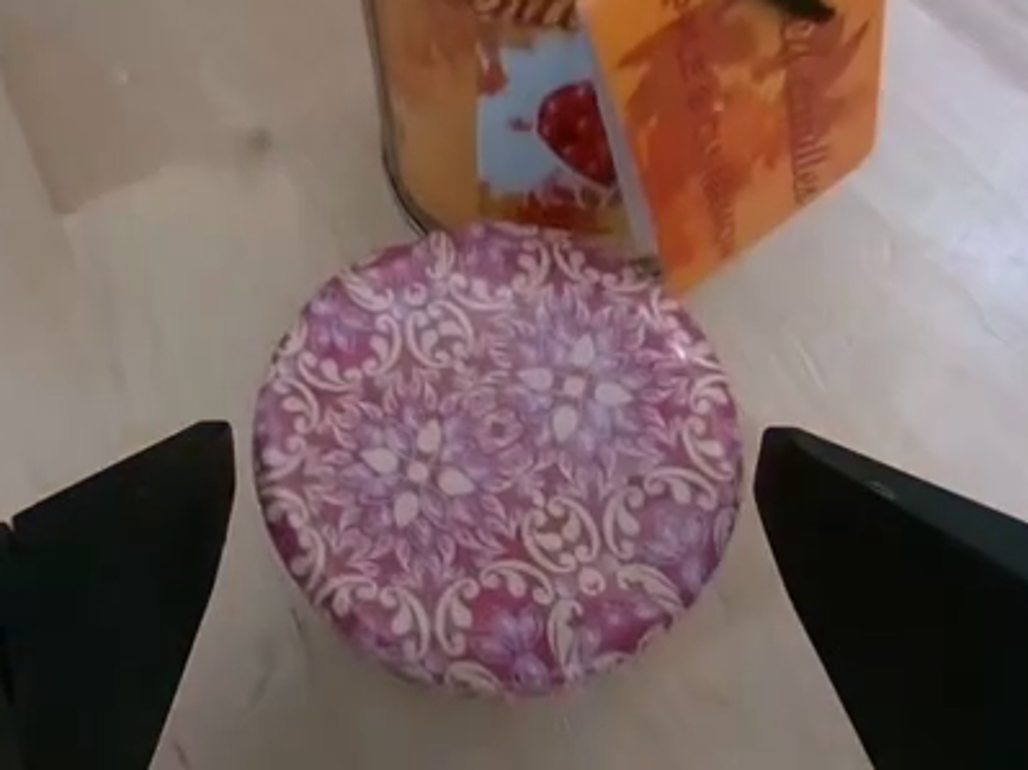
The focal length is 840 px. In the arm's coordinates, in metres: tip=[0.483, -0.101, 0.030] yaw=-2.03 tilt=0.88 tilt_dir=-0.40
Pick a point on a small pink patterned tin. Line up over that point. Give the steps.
Small pink patterned tin: at (490, 449)
Spot straight below the gripper: (492, 460)
Gap right in the picture: about 0.001 m
Gap up in the picture: about 0.000 m
Picture right, in the arm's axes = (cos(yaw), sin(yaw)) = (cos(-2.03), sin(-2.03)) = (-0.443, -0.896)
Picture up, in the arm's axes = (-sin(yaw), cos(yaw)) = (0.896, -0.443)
Move = gap right * picture right + gap up * picture up = 0.001 * (-0.443, -0.896) + 0.000 * (0.896, -0.443) = (0.000, -0.001) m
Goal = tip + move = (0.483, -0.101) + (0.000, -0.001) = (0.483, -0.102) m
Distance to move = sqrt(0.000^2 + (-0.001)^2) = 0.001 m
Lined up to begin with (within 0.02 m)? 0.001 < 0.02, so yes
